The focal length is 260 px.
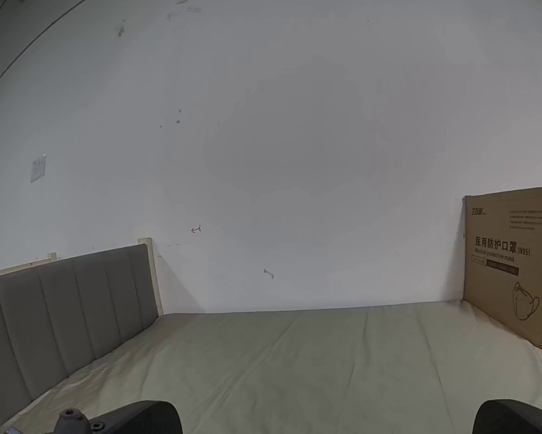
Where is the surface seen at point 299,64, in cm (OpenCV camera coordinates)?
(9.5, -72.9, 113.8)

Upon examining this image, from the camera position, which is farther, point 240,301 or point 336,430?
point 240,301

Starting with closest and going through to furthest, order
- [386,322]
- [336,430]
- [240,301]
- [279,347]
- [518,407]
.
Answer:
[518,407] < [336,430] < [279,347] < [386,322] < [240,301]

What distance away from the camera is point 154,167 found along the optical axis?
4.176 feet

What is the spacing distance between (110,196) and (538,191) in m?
1.855

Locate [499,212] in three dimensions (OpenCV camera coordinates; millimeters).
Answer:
(819, -63, 719)

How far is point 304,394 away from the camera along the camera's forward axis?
1.568 feet

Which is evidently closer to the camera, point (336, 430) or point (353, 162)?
point (336, 430)

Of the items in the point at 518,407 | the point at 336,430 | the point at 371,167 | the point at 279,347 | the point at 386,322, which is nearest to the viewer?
the point at 518,407

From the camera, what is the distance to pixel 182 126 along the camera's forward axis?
1245 millimetres

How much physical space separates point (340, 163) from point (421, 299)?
0.721 metres

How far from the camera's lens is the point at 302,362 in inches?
24.76

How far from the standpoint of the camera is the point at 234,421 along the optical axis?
0.410m

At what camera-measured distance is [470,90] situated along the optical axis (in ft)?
3.170

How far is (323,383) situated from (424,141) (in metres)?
1.057

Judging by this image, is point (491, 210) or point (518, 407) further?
point (491, 210)

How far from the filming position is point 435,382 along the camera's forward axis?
0.425 meters

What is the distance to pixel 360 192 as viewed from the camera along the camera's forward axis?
107.9 centimetres

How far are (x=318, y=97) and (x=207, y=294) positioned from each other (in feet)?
3.385

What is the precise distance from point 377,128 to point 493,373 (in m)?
1.025

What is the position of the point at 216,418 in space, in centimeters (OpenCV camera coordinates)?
(-13.3, 39.2, 42.1)

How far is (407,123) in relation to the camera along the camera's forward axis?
3.403 ft

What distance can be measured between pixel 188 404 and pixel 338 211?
0.900 metres
